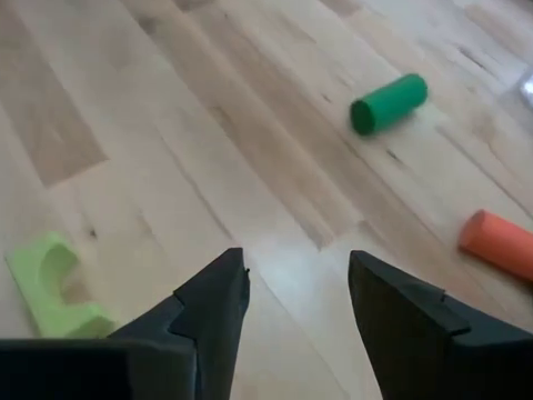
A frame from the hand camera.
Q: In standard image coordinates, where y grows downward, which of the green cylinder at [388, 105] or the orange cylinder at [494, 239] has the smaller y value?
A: The green cylinder.
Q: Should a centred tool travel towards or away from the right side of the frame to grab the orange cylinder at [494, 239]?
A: Towards.
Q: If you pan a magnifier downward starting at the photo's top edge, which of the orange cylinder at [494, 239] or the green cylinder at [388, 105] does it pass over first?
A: The green cylinder.
